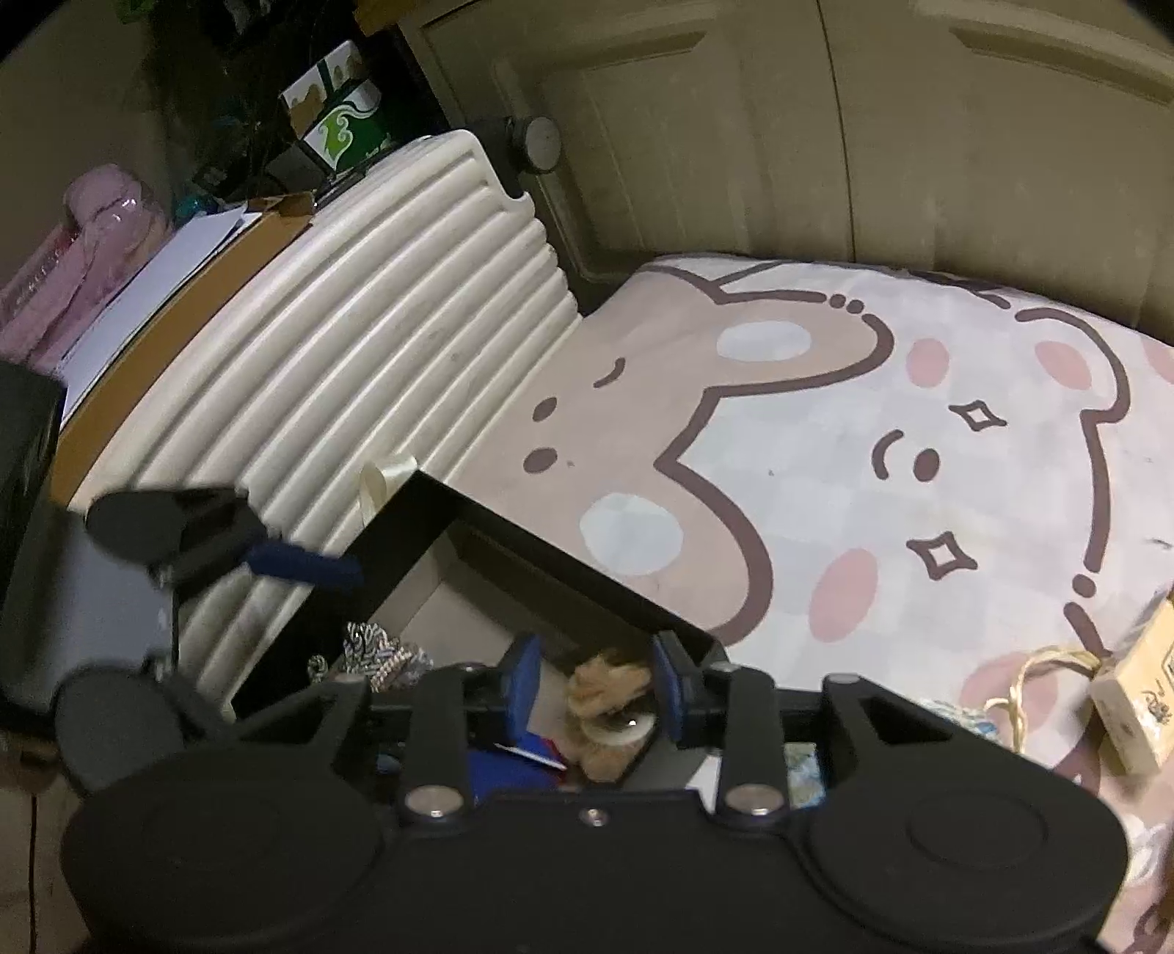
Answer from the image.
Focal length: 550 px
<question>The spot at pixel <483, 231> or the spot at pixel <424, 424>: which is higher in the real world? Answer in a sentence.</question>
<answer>The spot at pixel <483, 231> is higher.</answer>
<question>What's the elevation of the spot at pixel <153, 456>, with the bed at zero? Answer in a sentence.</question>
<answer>It's 17.3 cm up.</answer>
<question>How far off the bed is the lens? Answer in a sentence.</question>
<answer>The camera is at 23.8 cm.</answer>
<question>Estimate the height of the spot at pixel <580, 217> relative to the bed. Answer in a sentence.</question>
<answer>Its height is 4.3 cm.</answer>
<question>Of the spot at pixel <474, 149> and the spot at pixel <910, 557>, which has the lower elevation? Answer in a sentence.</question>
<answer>It's the spot at pixel <910, 557>.</answer>
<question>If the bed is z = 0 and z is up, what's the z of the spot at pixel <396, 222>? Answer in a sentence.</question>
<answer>It's 16.4 cm up.</answer>
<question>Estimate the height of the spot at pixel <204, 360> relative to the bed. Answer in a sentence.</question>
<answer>Its height is 18.5 cm.</answer>
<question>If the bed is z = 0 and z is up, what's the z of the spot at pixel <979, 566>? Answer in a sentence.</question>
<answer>It's 0.0 cm up.</answer>
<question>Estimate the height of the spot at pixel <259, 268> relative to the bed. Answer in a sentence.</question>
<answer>Its height is 19.7 cm.</answer>
